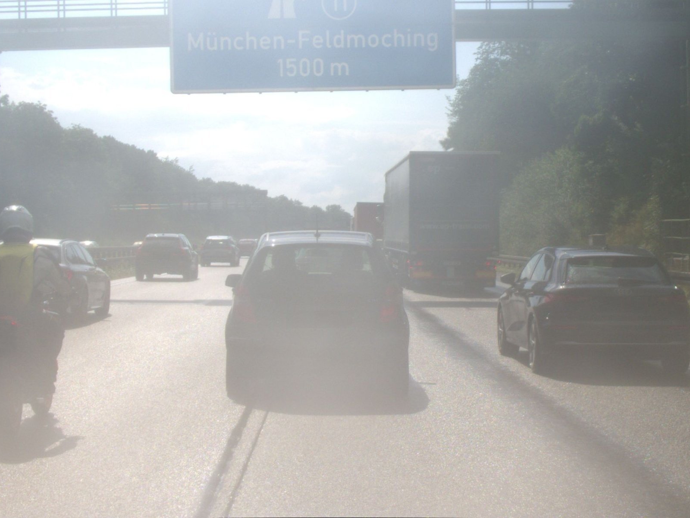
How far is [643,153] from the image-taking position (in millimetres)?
68743

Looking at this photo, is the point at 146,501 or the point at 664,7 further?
the point at 664,7

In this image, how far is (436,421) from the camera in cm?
1210

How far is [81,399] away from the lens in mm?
13583

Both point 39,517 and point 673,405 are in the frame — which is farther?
point 673,405

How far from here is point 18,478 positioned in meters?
9.26

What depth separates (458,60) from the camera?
41364 millimetres

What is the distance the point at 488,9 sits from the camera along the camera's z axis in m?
41.3

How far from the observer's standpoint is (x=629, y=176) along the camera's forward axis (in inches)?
2876

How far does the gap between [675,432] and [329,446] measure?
2.80m

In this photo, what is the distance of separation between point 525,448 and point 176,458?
8.26 ft

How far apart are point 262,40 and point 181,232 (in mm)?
11050

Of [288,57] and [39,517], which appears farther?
[288,57]

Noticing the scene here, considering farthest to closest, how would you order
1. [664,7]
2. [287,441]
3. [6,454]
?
[664,7], [287,441], [6,454]

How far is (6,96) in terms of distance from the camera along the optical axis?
4165cm

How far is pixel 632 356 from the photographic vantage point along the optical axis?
15.7 m

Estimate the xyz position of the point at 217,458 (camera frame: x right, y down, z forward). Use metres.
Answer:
(-0.87, 1.34, 10.06)

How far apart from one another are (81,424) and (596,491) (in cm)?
461

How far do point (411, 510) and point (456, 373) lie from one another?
8237mm

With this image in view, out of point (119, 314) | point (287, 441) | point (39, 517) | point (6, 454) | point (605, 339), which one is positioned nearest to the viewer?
point (39, 517)

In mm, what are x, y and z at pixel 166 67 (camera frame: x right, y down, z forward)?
(-4986, -5325, 41285)

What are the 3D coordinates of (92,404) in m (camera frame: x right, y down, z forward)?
(-2.28, 1.30, 13.31)

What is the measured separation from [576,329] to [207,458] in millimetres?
6593
